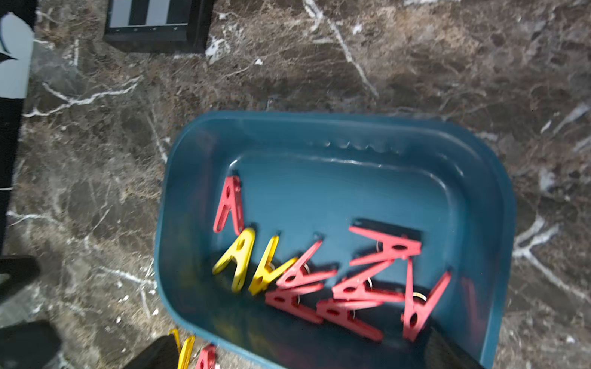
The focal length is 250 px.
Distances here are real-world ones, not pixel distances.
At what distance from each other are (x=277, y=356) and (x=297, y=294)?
0.174 ft

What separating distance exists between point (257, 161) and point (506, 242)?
20.4 cm

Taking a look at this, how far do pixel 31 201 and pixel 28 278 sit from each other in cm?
36.2

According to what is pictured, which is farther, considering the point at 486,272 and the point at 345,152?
the point at 345,152

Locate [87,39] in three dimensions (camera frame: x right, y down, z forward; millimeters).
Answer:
(-308, -199, 392)

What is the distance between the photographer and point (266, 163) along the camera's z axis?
25.4cm

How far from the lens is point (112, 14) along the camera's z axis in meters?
0.324

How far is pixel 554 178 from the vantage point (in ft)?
0.561

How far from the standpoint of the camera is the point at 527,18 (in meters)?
0.186

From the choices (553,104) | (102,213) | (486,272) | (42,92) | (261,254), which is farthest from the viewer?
(42,92)

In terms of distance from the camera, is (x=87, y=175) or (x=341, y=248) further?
(x=87, y=175)

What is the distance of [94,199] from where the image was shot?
1.180ft

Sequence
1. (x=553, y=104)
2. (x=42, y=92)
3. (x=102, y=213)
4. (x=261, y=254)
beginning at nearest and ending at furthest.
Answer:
(x=553, y=104) → (x=261, y=254) → (x=102, y=213) → (x=42, y=92)

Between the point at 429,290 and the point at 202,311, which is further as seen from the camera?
the point at 202,311

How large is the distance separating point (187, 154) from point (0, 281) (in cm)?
13.9

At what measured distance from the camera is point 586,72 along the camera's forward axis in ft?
0.560

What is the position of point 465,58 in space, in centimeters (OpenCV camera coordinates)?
(13.1, -9.0, 19.9)

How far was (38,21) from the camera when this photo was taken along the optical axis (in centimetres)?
44.9

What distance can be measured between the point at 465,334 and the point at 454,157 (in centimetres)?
10.5

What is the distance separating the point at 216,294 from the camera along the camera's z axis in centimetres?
23.9

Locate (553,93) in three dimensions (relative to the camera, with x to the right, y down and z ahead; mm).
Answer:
(179, -58, 176)

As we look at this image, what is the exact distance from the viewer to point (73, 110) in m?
0.393

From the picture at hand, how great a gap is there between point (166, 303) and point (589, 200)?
0.316 m
